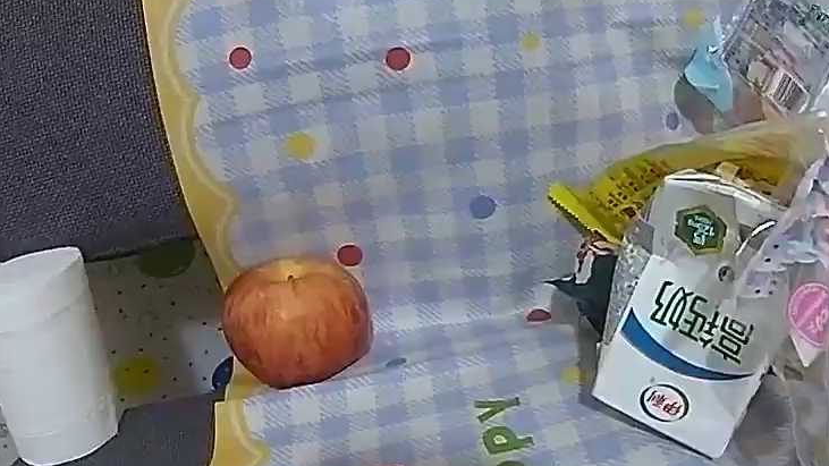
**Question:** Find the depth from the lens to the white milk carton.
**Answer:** 28.7 cm.

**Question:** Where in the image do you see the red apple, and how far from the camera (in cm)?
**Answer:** [296, 324], 36.0 cm

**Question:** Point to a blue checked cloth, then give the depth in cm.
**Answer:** [443, 205], 39.9 cm

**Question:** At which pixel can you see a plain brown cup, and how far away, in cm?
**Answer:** Not in this picture.

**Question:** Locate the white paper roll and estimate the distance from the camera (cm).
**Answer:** [41, 358], 31.5 cm

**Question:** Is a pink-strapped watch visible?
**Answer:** No.

